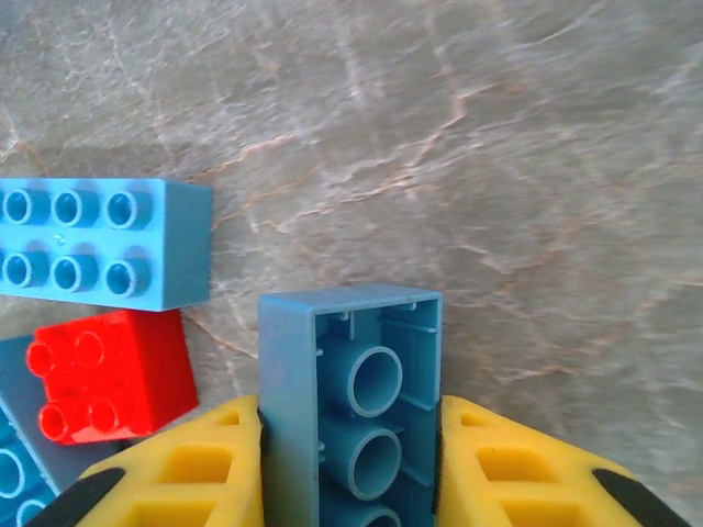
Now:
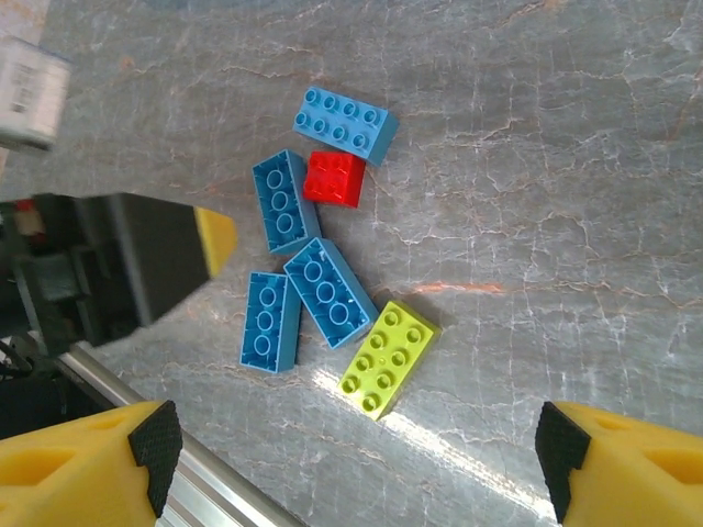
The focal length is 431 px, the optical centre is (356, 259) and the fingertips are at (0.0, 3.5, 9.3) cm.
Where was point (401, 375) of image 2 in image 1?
out of view
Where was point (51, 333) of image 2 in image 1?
out of view
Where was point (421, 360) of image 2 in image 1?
out of view
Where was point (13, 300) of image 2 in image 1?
out of view
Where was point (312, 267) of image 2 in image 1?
out of view
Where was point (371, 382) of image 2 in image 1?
out of view
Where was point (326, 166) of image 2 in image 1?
[74, 358]
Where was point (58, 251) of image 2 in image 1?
out of view
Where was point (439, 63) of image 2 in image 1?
[245, 28]
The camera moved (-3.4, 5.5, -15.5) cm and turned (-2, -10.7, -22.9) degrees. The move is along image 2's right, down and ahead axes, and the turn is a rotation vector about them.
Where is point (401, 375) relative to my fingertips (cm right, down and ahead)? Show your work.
Same point in image 1: out of view, so can't triangulate
Estimated depth ≈ 24.2 cm
Right of the camera = (x − centre x) × depth ÷ focal length = (401 − 356) × 24.2 ÷ 431 = 2.5 cm
Down from the camera = (y − centre y) × depth ÷ focal length = (375 − 259) × 24.2 ÷ 431 = 6.5 cm
From the fingertips = (right, down, depth) − fingertips = (2.5, 6.5, 24.2) − (0.0, 3.5, 9.3) = (2.5, 3.0, 14.9) cm
Is that point where the fingertips would close? no
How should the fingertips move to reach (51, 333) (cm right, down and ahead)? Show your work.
Same point in image 1: out of view, so can't triangulate
Estimated depth ≈ 16.7 cm
Right of the camera ≈ -12.0 cm
Down from the camera ≈ 2.9 cm
From the fingertips = (right, down, depth) − fingertips = (-12.0, 2.9, 16.7) − (0.0, 3.5, 9.3) = (-12.0, -0.6, 7.4) cm
Is that point where the fingertips would close? no
